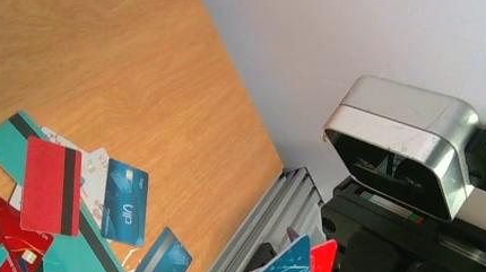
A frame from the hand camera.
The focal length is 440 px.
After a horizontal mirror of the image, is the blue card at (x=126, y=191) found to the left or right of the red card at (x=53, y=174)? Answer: left
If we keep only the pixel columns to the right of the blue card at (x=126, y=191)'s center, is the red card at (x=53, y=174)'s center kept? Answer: no
